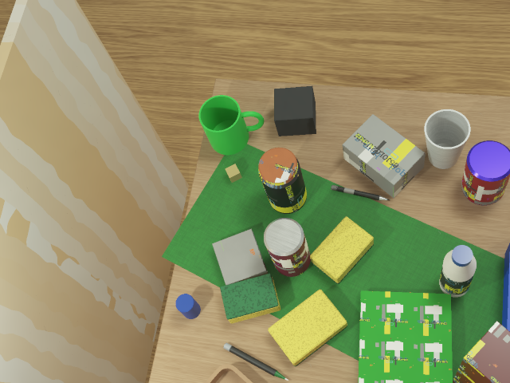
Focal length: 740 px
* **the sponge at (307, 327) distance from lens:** 4.0 ft
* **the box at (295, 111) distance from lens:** 4.4 ft
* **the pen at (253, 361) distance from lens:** 4.1 ft
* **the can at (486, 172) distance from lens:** 3.9 ft
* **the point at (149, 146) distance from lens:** 5.8 ft
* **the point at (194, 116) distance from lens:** 7.1 ft
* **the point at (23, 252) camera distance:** 4.1 ft
